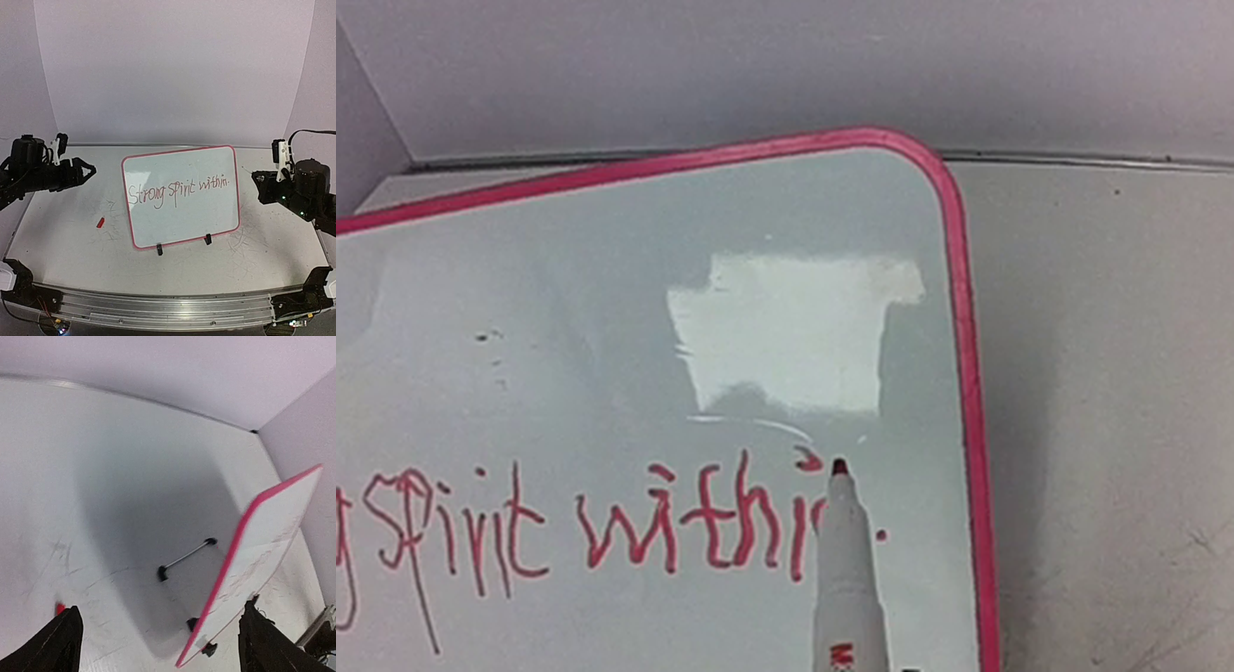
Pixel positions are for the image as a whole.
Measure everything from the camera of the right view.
Guess how far pixel <948, 308> is from the lens.
22.4 cm.

Please report the distance between the lens and the whiteboard located at <536, 344>.
25.7 cm.

Does pixel <803, 415> or pixel <860, 31> sit farther from the camera?
Pixel <860, 31>.

Where along the depth axis is pixel <732, 498>, counting from the camera?
24.8 cm.

Guess how far pixel <1181, 370> is from the lens.
42.6 cm.

How far is pixel <828, 402> from where the picture was taken?
23.7 cm.

How far off is pixel <590, 425> from whoever took this picture?
25.7 cm.

